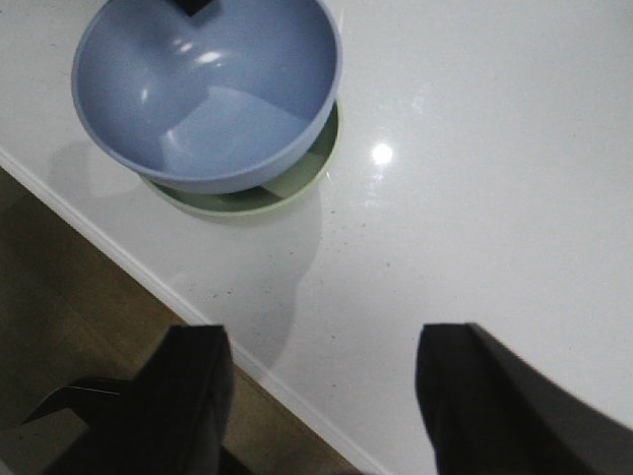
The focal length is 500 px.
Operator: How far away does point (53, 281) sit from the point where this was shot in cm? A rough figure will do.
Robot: Roughly 114 centimeters
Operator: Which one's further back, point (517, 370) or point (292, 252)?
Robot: Point (292, 252)
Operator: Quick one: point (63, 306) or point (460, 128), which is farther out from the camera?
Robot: Point (63, 306)
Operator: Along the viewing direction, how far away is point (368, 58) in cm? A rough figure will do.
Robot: Roughly 41 centimeters
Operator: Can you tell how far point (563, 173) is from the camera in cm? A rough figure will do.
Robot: Roughly 37 centimeters
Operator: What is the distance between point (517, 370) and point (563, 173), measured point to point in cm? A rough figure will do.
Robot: Roughly 33 centimeters
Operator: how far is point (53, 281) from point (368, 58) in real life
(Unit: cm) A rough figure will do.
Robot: Roughly 100 centimeters
